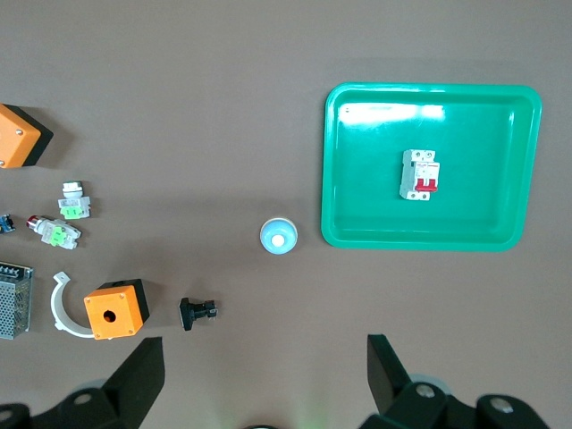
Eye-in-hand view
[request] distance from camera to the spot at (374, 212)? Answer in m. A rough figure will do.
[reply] It's about 0.59 m away.
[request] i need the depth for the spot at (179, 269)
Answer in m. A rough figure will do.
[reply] 0.62 m from the camera.
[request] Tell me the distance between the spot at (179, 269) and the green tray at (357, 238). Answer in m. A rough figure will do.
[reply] About 0.32 m, straight-line.
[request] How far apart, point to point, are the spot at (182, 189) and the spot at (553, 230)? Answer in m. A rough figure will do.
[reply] Somewhere around 0.64 m.
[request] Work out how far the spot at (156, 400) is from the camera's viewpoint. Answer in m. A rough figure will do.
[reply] Depth: 0.68 m.
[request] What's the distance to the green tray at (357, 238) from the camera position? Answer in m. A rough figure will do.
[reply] It's about 0.58 m away.
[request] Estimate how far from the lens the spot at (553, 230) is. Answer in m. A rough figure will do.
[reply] Looks like 0.59 m.
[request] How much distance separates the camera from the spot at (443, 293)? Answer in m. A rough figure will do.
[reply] Approximately 0.62 m.
